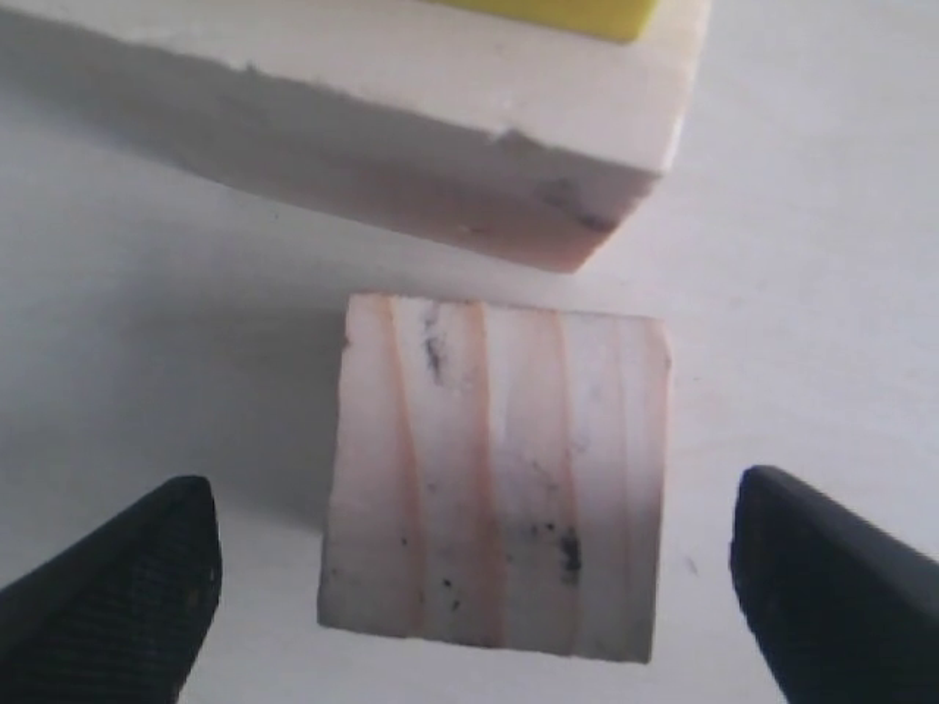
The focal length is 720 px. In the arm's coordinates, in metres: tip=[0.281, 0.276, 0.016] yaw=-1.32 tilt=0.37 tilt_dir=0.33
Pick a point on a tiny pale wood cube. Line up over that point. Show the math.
Tiny pale wood cube: pixel (496, 499)
Spot straight below the gripper: (476, 526)
Error right in the picture ≈ 0.003 m
Error up in the picture ≈ 0.008 m
Picture right, in the arm's axes = (cos(yaw), sin(yaw)) = (cos(-1.32), sin(-1.32)) = (0.248, -0.969)
Picture up, in the arm's axes = (-sin(yaw), cos(yaw)) = (0.969, 0.248)
Move = error right * picture right + error up * picture up = 0.003 * (0.248, -0.969) + 0.008 * (0.969, 0.248) = (0.008, -0.001) m
Target = tip + move = (0.281, 0.276) + (0.008, -0.001) = (0.289, 0.275) m
Distance to move = sqrt(0.008^2 + (-0.001)^2) = 0.008 m
Lined up before moving (within 0.02 m)? 0.008 < 0.02, so yes
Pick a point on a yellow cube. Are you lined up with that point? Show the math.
Yellow cube: pixel (618, 21)
Spot straight below the gripper: (476, 526)
Error right in the picture ≈ 0.013 m
Error up in the picture ≈ 0.065 m
Picture right, in the arm's axes = (cos(yaw), sin(yaw)) = (cos(-1.32), sin(-1.32)) = (0.248, -0.969)
Picture up, in the arm's axes = (-sin(yaw), cos(yaw)) = (0.969, 0.248)
Move = error right * picture right + error up * picture up = 0.013 * (0.248, -0.969) + 0.065 * (0.969, 0.248) = (0.066, 0.004) m
Target = tip + move = (0.281, 0.276) + (0.066, 0.004) = (0.347, 0.280) m
Distance to move = sqrt(0.066^2 + 0.004^2) = 0.066 m
Lined up (within 0.02 m)? 0.066 >= 0.02, so no
